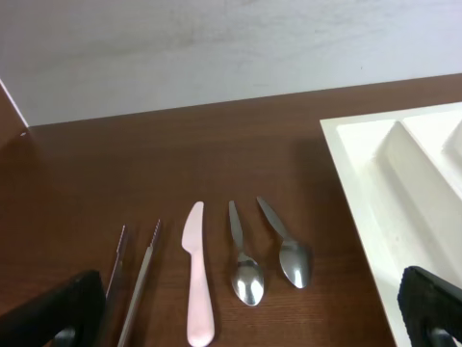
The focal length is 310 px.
The gap between the jaw tips and the small spoon at [247, 279] is about 183 mm.
The remaining forward travel before the fingers are even with the utensil at [293, 253] is 152 mm.
Lining my fingers up with the utensil at [293, 253] takes a sideways move of 36 mm to the right.
